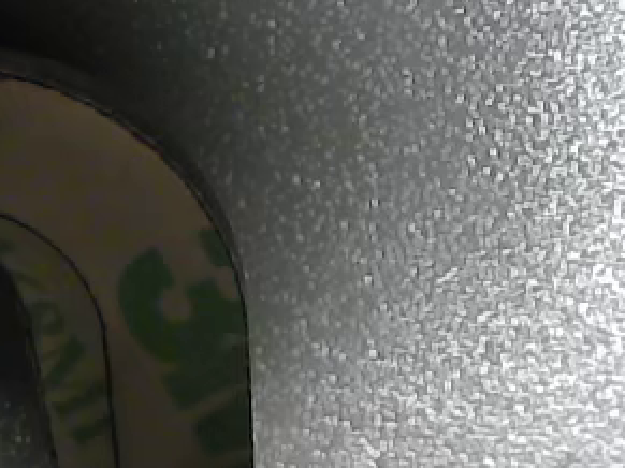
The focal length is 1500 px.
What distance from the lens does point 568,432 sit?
153 mm

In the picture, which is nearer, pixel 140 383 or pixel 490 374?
pixel 140 383

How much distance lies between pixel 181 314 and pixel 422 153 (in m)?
0.04

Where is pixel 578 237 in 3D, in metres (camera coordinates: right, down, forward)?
(0.026, 0.000, 0.144)

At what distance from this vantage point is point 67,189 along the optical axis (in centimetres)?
10.7

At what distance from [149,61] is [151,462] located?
39mm

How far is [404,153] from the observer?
5.51 inches

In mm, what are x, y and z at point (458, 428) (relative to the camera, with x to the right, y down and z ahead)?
(15, 20, 152)

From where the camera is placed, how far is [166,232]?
0.11 metres

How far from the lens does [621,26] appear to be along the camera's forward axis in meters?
0.14

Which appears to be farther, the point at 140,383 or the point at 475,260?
the point at 475,260

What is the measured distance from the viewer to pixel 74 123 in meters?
0.10

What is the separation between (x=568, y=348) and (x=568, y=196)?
1.7 centimetres

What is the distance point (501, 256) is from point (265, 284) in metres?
0.02

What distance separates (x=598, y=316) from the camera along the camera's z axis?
0.486 ft

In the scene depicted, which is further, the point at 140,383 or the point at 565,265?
the point at 565,265

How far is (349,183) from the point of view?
14.1 cm

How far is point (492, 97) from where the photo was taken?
13.8cm

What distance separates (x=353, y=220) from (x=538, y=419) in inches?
1.19

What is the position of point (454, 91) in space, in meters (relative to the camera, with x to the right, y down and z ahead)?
(0.013, -0.013, 0.138)

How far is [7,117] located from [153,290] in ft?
0.06
